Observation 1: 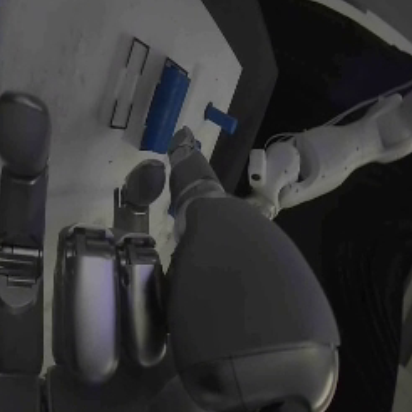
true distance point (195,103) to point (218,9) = 9.7 centimeters
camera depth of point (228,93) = 35.8 centimeters
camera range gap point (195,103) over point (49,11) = 17.4 centimeters
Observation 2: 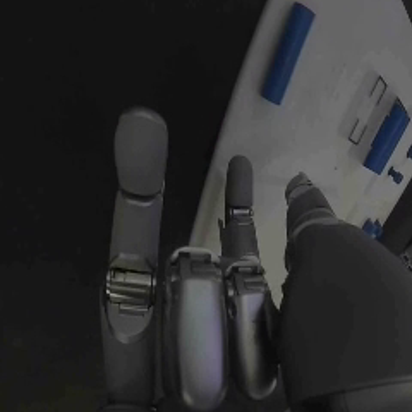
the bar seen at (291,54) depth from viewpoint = 11.9 centimeters
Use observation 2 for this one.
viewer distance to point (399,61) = 16.0 centimeters
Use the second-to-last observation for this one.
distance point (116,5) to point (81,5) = 2.8 centimeters
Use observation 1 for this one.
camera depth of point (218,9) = 23.0 centimeters
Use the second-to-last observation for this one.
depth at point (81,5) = 9.8 centimeters
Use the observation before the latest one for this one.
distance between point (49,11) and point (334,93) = 141.9 centimeters
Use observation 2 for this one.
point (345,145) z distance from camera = 19.7 centimeters
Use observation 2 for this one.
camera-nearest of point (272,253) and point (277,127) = point (277,127)
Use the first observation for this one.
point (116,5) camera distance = 12.0 centimeters
